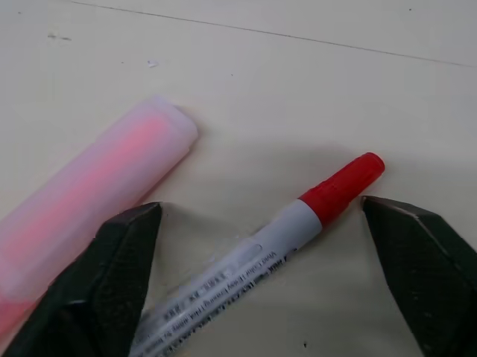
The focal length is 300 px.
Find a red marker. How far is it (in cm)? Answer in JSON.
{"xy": [328, 195], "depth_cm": 9.7}
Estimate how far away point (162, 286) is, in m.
0.096
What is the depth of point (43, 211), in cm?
9.3
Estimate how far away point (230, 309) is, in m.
0.093
